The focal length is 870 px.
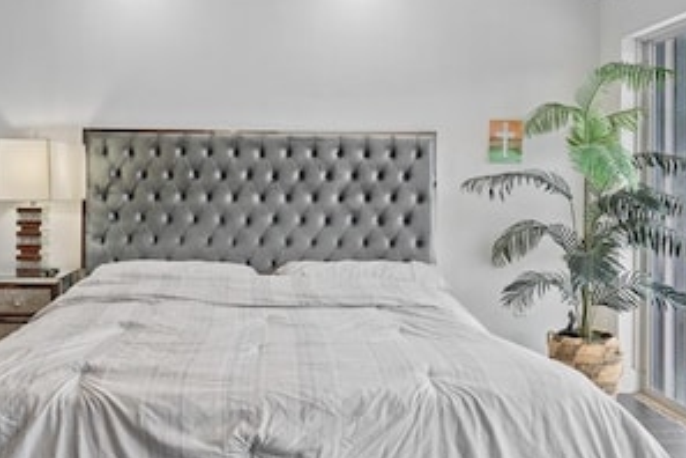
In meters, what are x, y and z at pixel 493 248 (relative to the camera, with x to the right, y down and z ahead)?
(0.86, 0.11, 5.09)

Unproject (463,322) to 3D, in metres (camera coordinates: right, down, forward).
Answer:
(0.48, 0.38, 3.62)

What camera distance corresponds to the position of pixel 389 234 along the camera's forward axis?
4.93 metres

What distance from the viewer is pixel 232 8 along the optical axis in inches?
194

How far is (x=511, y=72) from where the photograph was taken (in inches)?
201

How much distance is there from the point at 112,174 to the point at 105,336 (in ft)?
6.17

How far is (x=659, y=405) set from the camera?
16.0ft

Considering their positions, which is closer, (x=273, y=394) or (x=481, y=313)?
(x=273, y=394)

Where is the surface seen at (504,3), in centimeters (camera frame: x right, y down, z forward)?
(94, -132, 509)

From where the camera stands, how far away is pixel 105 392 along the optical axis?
2.47m

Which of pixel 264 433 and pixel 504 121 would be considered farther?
pixel 504 121

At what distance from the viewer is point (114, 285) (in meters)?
4.05

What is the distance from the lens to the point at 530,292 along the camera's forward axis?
4.71 metres

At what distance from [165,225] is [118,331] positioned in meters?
1.63

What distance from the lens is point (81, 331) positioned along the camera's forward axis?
10.4 ft

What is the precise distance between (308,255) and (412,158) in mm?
803

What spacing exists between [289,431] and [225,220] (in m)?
2.53

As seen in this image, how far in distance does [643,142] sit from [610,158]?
2.21ft

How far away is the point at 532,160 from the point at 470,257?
0.68 m

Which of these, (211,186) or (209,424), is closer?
(209,424)

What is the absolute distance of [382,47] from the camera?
5.02m
